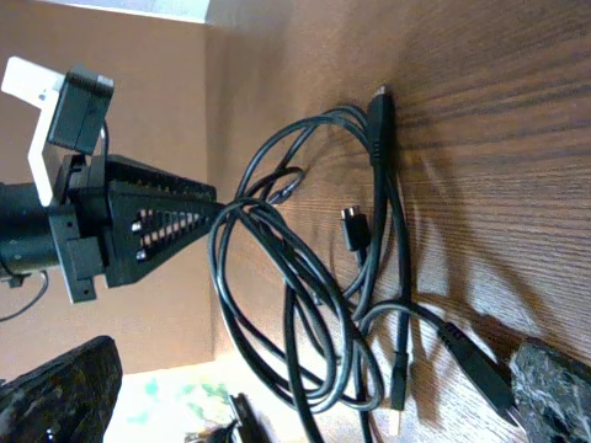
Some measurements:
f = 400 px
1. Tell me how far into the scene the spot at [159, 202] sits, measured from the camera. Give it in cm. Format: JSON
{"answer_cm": 25.9}
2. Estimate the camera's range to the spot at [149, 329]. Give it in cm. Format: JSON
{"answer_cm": 94.2}
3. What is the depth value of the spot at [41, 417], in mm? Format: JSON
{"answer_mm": 72}
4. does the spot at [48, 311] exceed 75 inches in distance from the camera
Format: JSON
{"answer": false}
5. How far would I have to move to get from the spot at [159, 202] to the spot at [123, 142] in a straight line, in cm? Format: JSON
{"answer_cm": 73.6}
